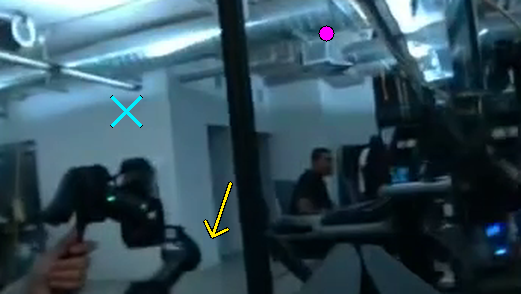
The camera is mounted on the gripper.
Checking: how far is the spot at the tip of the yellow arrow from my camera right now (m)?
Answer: 5.64
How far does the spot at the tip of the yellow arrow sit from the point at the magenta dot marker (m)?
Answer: 2.56
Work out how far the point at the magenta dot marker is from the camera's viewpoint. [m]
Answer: 5.14
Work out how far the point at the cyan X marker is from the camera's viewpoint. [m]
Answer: 5.61
